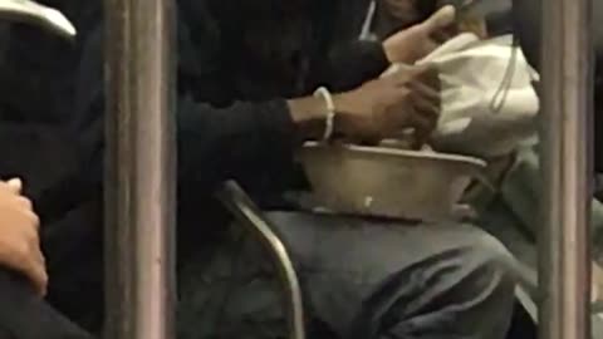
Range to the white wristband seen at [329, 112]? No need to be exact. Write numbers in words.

three hundred fifty-five centimetres

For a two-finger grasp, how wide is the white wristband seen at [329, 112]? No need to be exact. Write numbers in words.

one centimetre

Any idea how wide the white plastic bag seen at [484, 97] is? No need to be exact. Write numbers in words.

twenty-three centimetres

